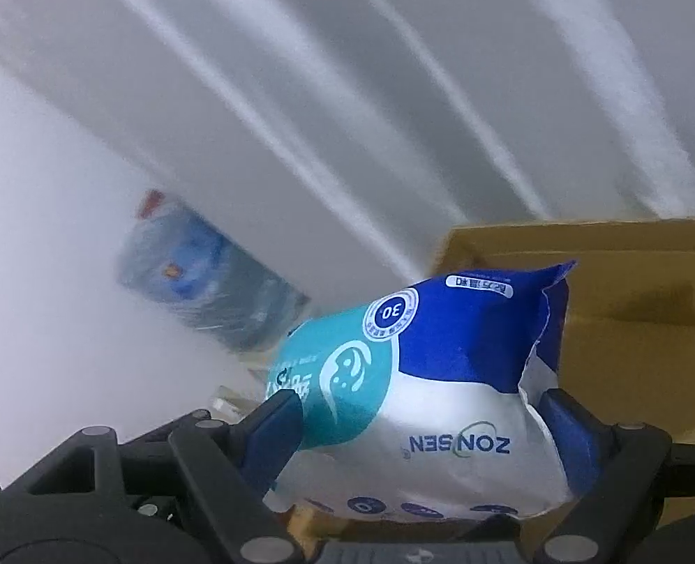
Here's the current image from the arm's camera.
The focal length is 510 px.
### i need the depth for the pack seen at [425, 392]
4.2 in

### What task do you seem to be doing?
Picking up and moving a soft pack

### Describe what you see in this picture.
Two dark gripper fingers hold a plump blue, teal and white ZONSEN pack, with an open brown cardboard box behind it and a blurry plastic-wrapped item with a blue label on the left.

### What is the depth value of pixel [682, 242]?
8.2 in

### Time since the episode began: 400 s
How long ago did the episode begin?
400 s

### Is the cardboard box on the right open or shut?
Open

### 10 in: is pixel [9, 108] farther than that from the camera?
yep

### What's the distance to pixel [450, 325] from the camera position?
4.3 in

